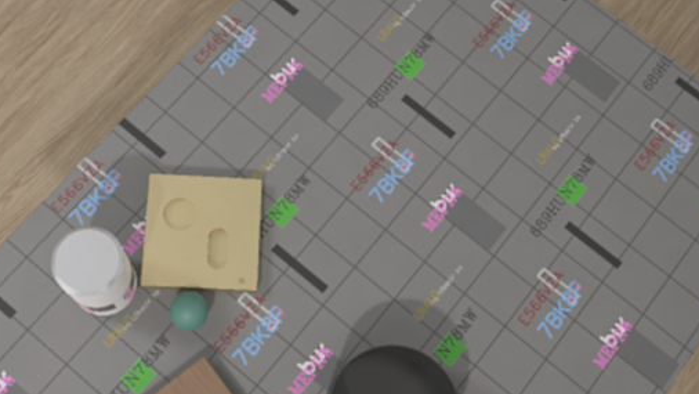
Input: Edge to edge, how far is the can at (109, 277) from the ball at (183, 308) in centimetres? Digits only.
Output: 4.1
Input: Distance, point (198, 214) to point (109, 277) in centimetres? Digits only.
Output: 15.6
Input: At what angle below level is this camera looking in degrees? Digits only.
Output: 72
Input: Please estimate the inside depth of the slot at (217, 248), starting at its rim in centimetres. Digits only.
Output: 1.1
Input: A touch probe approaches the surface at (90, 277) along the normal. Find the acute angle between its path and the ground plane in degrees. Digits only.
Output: 90
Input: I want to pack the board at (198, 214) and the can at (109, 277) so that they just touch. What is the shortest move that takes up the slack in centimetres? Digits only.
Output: 0.5
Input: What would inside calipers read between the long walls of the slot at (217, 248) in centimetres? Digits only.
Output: 2.1
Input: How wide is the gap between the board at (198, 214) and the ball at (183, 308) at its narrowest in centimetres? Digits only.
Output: 0.5
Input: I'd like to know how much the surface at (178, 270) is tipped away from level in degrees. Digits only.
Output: 0
